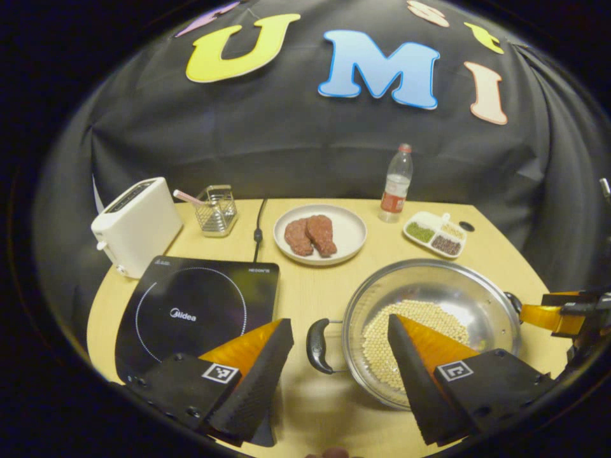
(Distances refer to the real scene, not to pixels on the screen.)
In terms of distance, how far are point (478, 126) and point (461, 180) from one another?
226mm

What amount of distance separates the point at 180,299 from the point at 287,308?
0.177 metres

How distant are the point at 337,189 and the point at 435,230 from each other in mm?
306

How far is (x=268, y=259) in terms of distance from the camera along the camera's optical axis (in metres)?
0.401

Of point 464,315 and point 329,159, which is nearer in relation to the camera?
point 464,315

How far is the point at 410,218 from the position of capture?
506 mm

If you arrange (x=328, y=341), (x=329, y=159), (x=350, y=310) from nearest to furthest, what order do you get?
(x=350, y=310), (x=328, y=341), (x=329, y=159)

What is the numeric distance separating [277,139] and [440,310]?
558mm

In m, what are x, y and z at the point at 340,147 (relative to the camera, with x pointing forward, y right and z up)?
(0.492, 0.087, 0.244)

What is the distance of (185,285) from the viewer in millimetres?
284

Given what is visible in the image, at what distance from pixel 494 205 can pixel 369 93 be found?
68.4 cm

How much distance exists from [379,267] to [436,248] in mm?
145

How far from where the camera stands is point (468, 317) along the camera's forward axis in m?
0.216

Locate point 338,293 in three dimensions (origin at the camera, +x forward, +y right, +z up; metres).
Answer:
(0.326, 0.054, -0.125)

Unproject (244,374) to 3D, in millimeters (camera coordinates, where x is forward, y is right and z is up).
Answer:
(73, -34, -81)

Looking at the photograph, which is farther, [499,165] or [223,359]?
[499,165]

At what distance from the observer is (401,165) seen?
407 millimetres

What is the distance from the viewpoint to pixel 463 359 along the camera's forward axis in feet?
0.190

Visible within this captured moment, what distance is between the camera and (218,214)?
0.472m

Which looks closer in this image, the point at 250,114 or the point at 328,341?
the point at 328,341

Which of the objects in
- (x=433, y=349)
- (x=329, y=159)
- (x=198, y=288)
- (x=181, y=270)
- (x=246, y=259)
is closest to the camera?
(x=433, y=349)

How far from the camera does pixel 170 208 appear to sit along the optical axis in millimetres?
431

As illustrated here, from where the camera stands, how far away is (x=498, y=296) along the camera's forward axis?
7.42 inches
